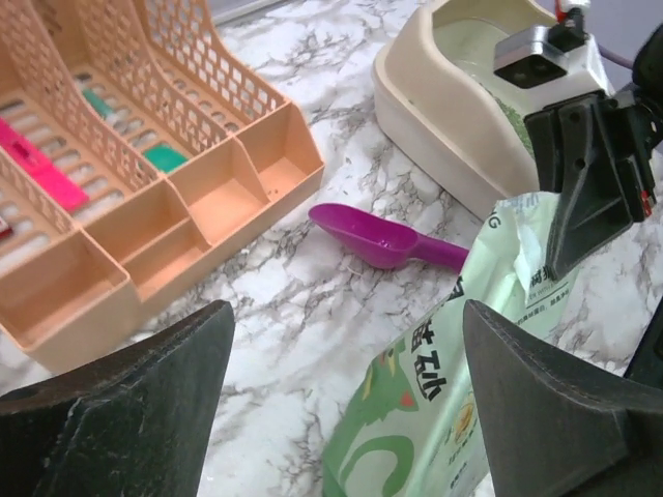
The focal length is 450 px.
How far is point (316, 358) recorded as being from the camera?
1.451ft

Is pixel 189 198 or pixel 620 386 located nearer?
pixel 620 386

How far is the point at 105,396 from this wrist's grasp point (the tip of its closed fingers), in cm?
8.3

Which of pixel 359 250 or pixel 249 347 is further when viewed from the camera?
pixel 359 250

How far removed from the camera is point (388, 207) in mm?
552

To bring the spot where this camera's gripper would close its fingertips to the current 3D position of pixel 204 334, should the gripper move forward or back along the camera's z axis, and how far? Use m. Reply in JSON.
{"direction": "back", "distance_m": 0.025}

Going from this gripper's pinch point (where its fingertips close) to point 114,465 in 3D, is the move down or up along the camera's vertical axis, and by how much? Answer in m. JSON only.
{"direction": "down", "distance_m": 0.017}

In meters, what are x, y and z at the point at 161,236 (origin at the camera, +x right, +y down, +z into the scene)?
(-0.150, -0.010, 0.411)

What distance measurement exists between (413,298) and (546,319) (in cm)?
18.9

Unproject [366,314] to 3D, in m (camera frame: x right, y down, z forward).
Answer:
(0.037, 0.070, 0.475)

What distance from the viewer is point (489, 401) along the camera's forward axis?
114 mm

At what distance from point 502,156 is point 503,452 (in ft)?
1.395

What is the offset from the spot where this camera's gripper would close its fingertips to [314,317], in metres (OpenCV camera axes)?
(-0.022, 0.050, 0.315)

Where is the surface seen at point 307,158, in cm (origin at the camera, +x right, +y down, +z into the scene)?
(-2.8, -10.5, 53.2)

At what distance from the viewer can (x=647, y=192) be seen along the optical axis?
0.304 meters

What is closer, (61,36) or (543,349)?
(543,349)

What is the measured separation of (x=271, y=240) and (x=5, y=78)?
0.339 meters

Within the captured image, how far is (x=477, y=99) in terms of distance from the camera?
46.7 cm

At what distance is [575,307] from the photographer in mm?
525

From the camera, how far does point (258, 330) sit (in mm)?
447

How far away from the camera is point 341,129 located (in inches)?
23.85

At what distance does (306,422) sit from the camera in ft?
1.347

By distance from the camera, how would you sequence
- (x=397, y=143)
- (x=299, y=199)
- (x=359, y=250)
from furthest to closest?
(x=397, y=143) > (x=299, y=199) > (x=359, y=250)

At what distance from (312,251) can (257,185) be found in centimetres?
9.2

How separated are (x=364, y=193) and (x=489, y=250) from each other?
32.1cm

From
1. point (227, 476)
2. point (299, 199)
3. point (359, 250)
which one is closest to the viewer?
point (227, 476)

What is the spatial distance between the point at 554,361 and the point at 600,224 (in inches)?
10.47
